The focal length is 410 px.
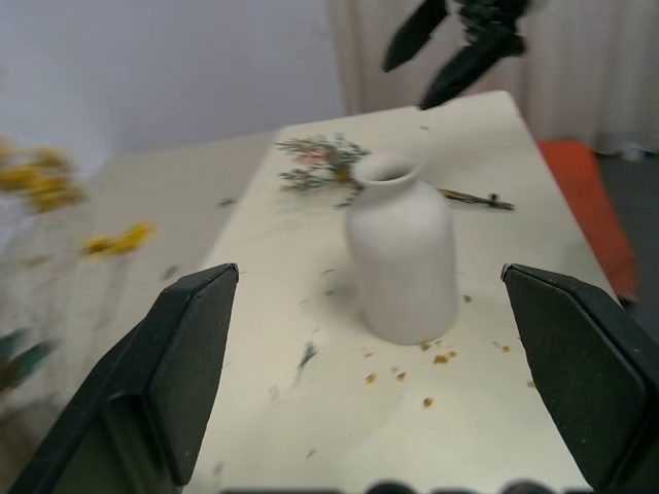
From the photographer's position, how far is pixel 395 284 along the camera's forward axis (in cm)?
27.1

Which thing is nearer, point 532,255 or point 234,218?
point 532,255

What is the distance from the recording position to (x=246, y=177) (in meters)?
0.619

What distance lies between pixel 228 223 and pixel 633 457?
0.496 m

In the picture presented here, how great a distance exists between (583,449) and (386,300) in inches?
8.27

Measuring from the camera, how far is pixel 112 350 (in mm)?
67

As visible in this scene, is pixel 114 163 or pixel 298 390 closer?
pixel 298 390

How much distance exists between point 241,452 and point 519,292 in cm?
24.1

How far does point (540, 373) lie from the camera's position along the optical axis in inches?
3.47

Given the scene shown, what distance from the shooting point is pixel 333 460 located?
25.4 centimetres

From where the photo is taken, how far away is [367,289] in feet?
0.953

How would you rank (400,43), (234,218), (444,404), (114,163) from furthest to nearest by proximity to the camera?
(114,163) > (234,218) > (400,43) > (444,404)

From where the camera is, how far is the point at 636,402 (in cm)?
6.1

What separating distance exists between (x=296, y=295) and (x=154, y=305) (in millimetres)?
308

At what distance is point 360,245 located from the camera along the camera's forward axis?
266 millimetres

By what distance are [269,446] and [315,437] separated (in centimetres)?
3.2

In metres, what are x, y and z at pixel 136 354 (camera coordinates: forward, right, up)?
(0.065, -0.031, -0.017)

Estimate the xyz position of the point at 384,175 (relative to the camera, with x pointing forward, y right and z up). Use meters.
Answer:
(0.273, 0.037, 0.051)

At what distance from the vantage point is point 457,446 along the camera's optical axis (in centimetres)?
24.2

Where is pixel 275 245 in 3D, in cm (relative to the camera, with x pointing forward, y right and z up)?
(45.9, -6.1, 0.6)

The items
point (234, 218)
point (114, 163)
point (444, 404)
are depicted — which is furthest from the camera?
point (114, 163)

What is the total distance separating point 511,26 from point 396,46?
9.1cm

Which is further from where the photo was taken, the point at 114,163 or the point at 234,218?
the point at 114,163
